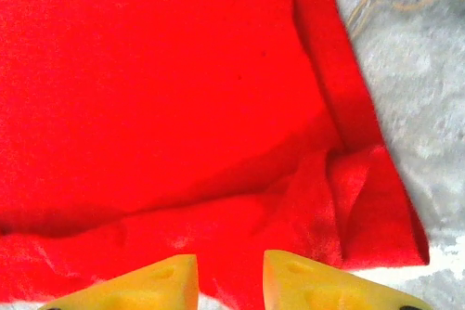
end effector advance needed to reach the red cloth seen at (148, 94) (m): 0.14
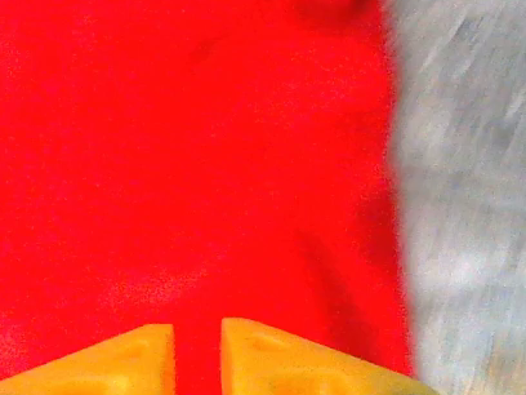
end effector advance needed to reach the red cloth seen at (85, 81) (m): 0.08
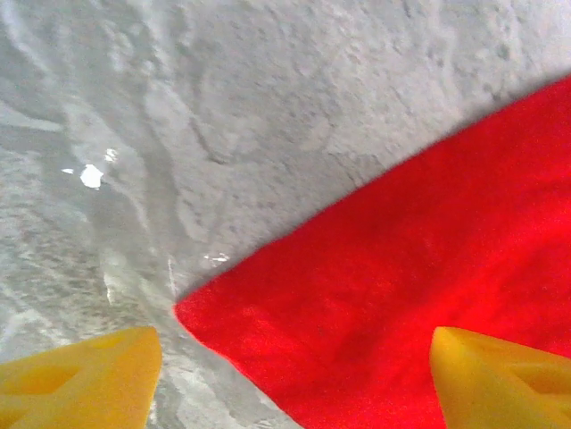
end effector advance needed to reach the red cloth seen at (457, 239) (m): 0.02
